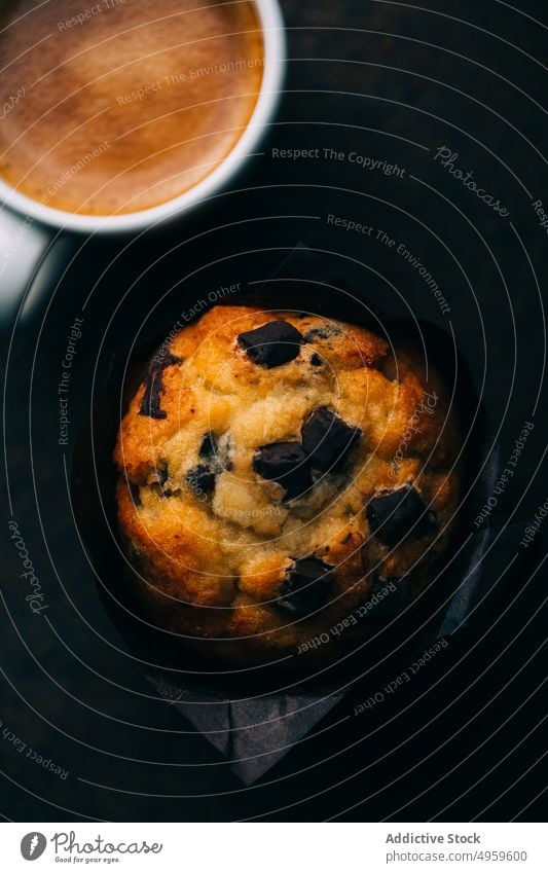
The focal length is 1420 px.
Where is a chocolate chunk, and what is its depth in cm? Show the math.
Pixel: (398, 515)
Edge pixels: (366, 514), (434, 516)
Span in the image = sqrt((434 - 366)^2 + (516 - 514)^2) = 68 px
True span ≈ 1.3 cm
Depth = focal length * true span / span in the image = 1420 * 1.3 / 68 = 27.1 cm
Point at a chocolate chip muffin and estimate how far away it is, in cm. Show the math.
Pixel: (284, 484)
Edge pixels: (216, 657), (345, 324)
Span in the image = sqrt((345 - 216)^2 + (657 - 324)^2) = 357 px
True span ≈ 7.2 cm
Depth = focal length * true span / span in the image = 1420 * 7.2 / 357 = 28.6 cm
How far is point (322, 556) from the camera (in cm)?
27.9
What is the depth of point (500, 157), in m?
0.328
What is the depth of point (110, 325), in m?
0.327
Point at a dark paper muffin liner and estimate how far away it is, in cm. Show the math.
Pixel: (393, 645)
Edge pixels: (216, 748), (401, 303)
Span in the image = sqrt((401 - 216)^2 + (748 - 303)^2) = 482 px
True span ≈ 10.0 cm
Depth = focal length * true span / span in the image = 1420 * 10.0 / 482 = 29.5 cm
